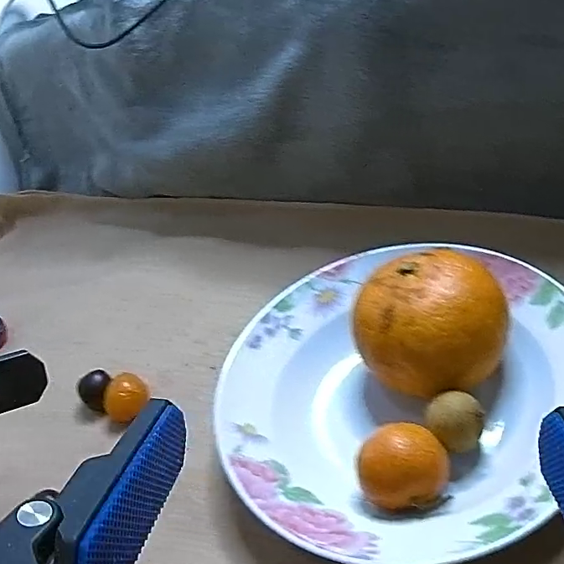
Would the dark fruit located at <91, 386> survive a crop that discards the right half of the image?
yes
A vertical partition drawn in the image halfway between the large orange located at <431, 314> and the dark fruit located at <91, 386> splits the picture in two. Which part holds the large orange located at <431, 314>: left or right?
right
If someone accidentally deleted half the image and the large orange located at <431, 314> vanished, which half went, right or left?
right
